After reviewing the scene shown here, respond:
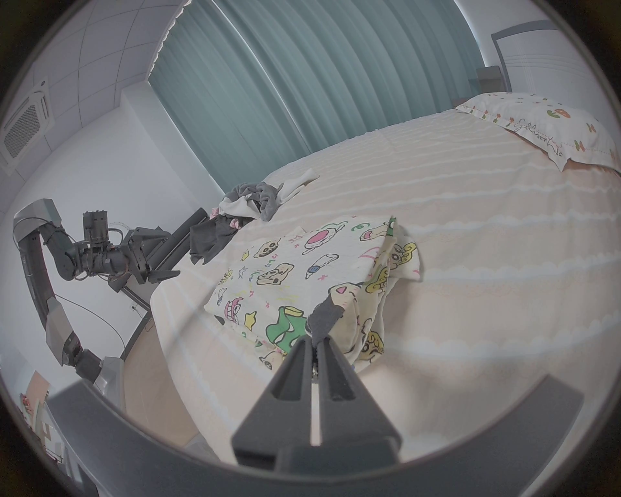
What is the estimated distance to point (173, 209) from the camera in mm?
1925

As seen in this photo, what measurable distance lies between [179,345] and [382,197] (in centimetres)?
51.9

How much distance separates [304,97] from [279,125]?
367mm

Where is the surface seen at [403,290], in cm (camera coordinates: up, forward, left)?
(-4.4, 16.1, -9.9)

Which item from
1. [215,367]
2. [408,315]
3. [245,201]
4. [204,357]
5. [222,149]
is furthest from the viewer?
[222,149]

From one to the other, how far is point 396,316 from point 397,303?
0.015m

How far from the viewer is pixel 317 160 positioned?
0.919 meters

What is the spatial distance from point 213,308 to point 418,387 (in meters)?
0.269

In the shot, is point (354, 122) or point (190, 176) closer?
point (354, 122)

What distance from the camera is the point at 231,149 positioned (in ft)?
5.824

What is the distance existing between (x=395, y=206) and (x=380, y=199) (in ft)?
0.142

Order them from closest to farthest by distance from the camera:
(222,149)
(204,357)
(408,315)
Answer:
(408,315), (204,357), (222,149)

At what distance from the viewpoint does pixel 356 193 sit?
14.35 inches

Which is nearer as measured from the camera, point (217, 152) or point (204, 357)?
point (204, 357)

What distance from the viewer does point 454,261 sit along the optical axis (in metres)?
0.148

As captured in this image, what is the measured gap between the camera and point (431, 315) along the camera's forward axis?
0.421 ft

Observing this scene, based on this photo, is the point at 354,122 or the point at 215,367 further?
the point at 354,122

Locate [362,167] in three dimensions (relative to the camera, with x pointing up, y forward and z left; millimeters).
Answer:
(251, 472, -161)

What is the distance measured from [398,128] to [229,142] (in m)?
1.876

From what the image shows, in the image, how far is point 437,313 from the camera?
0.415 ft

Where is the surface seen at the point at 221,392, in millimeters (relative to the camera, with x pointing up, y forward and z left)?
(-186, 159, 115)

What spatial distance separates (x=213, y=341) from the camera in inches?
9.26

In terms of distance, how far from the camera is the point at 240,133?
5.147ft
